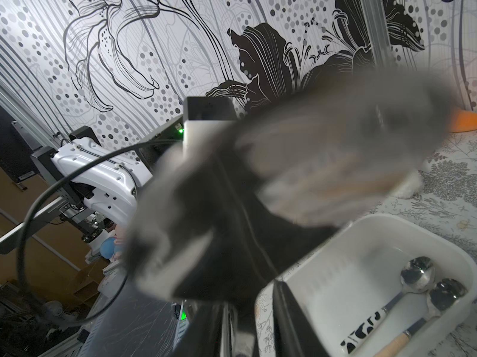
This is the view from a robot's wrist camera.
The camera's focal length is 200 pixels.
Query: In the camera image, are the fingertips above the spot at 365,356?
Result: Yes.
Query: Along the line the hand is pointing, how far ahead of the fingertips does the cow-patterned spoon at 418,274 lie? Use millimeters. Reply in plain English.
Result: The axial distance from the jaws to the cow-patterned spoon at 418,274 is 139 millimeters.
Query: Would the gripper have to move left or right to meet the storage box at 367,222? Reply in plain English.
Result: The storage box at 367,222 lies to the gripper's right.
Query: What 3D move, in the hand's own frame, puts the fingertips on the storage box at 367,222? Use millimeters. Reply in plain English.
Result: Measured from the fingertips in gripper coordinates, the storage box at 367,222 lies 207 millimeters right, 134 millimeters down and 223 millimeters forward.
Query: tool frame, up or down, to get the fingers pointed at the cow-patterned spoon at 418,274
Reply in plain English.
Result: For pointing at the cow-patterned spoon at 418,274, the required vertical shift in the tool frame is down.
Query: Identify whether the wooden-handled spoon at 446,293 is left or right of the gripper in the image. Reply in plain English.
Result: To reach the wooden-handled spoon at 446,293, the hand has to go right.
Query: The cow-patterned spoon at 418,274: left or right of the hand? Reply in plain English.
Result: Relative to my fingers, the cow-patterned spoon at 418,274 is on my right.
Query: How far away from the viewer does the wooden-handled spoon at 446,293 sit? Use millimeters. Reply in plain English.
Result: Relative to the camera, the wooden-handled spoon at 446,293 sits at a depth of 255 millimeters.
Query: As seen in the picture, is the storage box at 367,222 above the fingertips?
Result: Yes.
